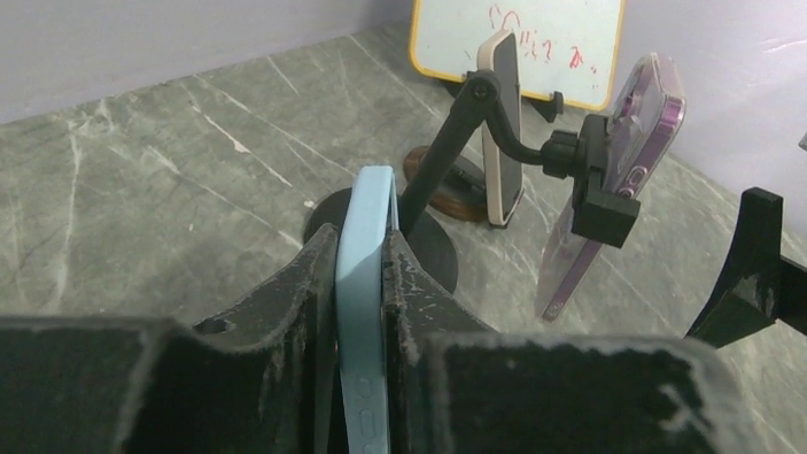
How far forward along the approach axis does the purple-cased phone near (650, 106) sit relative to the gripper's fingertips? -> 3.2in along the approach axis.
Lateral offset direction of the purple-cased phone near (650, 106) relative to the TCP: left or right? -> From what I can see, right.
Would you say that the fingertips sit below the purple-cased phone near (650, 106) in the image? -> Yes.
